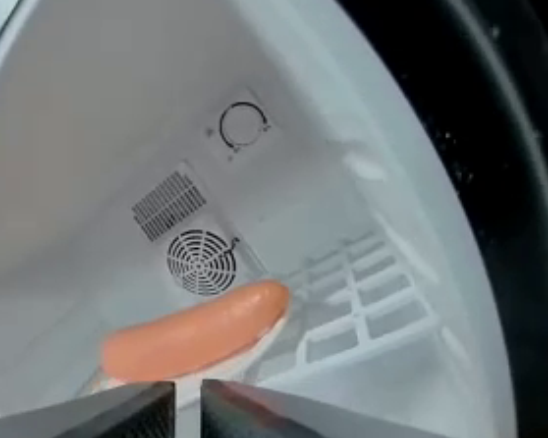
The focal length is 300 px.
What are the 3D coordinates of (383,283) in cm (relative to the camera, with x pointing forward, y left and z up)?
(17.8, -6.7, -3.8)

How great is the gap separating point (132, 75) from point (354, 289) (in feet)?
0.608

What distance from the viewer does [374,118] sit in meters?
0.073

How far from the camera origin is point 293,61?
9.7 centimetres

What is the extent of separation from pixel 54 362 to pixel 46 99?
0.972 feet

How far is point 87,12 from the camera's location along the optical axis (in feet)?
0.274

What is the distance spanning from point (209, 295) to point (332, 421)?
0.266m

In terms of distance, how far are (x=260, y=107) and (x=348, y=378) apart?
31.1 cm

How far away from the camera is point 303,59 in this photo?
86mm

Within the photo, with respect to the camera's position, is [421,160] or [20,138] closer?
[421,160]

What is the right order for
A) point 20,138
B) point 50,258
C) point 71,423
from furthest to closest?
point 50,258 → point 20,138 → point 71,423

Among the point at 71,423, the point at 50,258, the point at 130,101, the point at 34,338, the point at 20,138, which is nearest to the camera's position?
the point at 71,423

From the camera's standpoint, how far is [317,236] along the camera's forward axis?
29.7cm

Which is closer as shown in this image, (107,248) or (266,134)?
(266,134)

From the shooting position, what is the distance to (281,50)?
9.9cm

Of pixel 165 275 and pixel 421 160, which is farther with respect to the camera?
pixel 165 275

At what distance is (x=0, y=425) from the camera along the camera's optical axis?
0.141ft

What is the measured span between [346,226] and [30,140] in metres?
0.263

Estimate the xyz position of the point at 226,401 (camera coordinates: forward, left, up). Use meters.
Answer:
(0.085, 0.013, -0.059)

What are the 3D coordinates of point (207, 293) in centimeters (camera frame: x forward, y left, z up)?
(32.2, 7.3, -8.5)

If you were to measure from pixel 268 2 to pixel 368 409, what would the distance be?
1.243 feet

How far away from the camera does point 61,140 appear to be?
0.145 m

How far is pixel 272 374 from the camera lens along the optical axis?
0.505ft
